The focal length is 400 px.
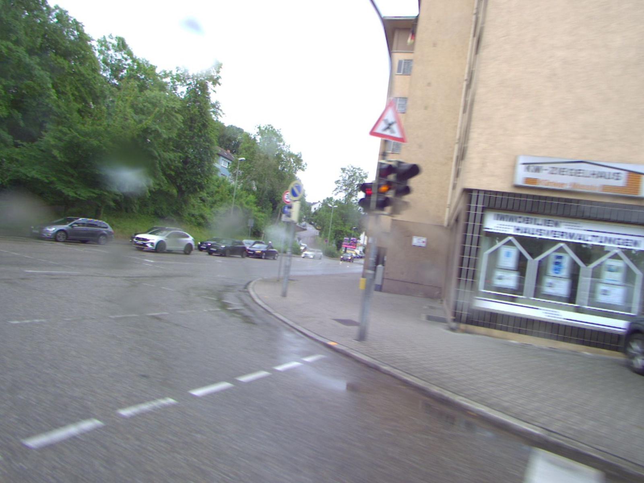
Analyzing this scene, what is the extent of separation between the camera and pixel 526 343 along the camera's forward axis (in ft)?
28.9

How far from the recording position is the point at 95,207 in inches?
1253

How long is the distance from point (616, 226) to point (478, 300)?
3.28 meters

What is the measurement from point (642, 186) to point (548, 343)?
370 cm

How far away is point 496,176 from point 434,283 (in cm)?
983

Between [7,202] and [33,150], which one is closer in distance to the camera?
[7,202]

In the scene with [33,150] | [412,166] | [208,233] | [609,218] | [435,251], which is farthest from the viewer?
[208,233]

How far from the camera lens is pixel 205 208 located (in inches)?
2026

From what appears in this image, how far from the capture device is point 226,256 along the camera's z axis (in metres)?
30.8

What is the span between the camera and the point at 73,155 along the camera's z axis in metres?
28.4

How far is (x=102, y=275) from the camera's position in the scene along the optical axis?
12290mm

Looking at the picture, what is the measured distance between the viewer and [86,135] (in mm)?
28130

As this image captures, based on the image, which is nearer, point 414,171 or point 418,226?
point 414,171

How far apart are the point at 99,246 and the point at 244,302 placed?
17506 millimetres

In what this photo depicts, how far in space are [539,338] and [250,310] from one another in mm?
6634

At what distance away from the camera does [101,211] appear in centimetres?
3244

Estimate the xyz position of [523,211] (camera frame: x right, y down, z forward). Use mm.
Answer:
(4552, -642, 8875)

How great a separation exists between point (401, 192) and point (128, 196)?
33430mm

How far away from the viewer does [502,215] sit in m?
9.21

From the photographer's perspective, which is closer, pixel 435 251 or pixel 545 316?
pixel 545 316

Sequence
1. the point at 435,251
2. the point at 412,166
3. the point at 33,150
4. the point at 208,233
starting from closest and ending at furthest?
the point at 412,166 < the point at 435,251 < the point at 33,150 < the point at 208,233

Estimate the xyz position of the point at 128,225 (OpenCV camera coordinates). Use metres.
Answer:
(-17.02, -1.35, 35.36)

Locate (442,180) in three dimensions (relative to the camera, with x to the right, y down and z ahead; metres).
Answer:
(5.56, -2.72, 18.35)
